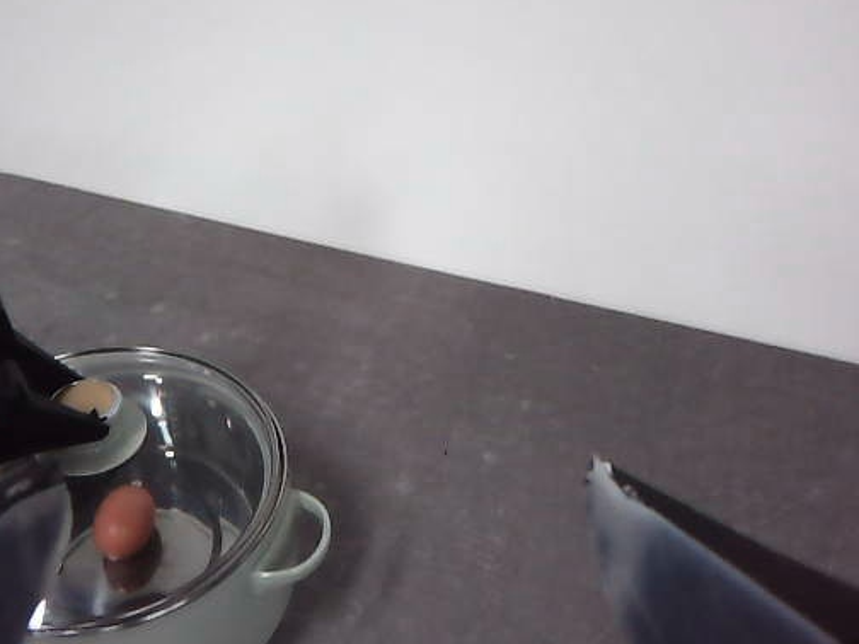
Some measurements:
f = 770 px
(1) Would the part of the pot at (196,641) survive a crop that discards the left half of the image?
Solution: no
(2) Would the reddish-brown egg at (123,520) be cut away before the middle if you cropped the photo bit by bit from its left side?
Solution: yes
